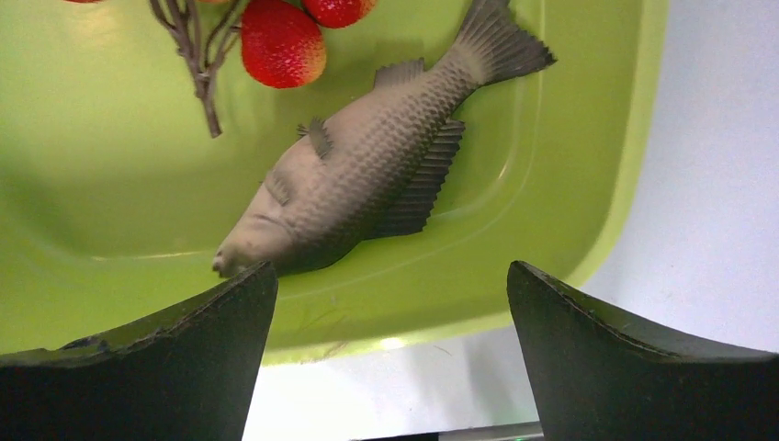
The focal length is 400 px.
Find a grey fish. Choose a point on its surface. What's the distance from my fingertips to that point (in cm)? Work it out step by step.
Where the fingertips would meet: at (391, 267), depth ≈ 14.9 cm
Grey fish: at (347, 192), depth ≈ 19.5 cm
Forward = object depth − fingertip depth = 19.5 − 14.9 = 4.6 cm
Right of the fingertips ≈ -2.2 cm
Down from the fingertips ≈ -3.2 cm
Distance = √(forward² + right² + down²) = √(4.6² + (-2.2)² + (-3.2)²) = 6.0 cm
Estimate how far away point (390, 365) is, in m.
0.285
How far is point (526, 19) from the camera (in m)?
0.189
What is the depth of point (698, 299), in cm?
25.9
